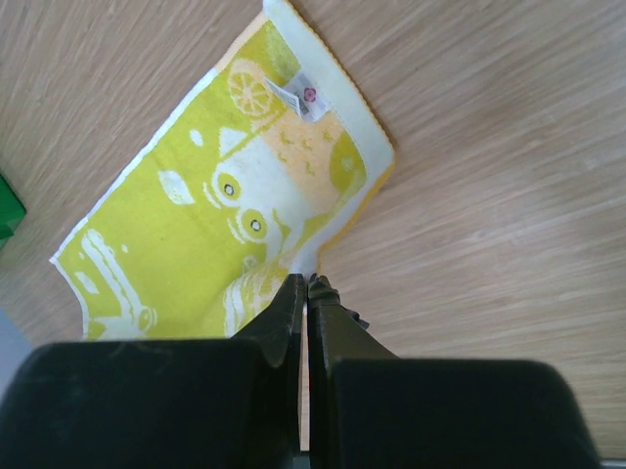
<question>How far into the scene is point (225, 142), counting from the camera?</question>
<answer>28.6 cm</answer>
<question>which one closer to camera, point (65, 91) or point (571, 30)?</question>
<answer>point (571, 30)</answer>
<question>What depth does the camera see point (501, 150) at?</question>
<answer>20.1 cm</answer>
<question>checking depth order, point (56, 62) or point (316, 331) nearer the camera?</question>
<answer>point (316, 331)</answer>
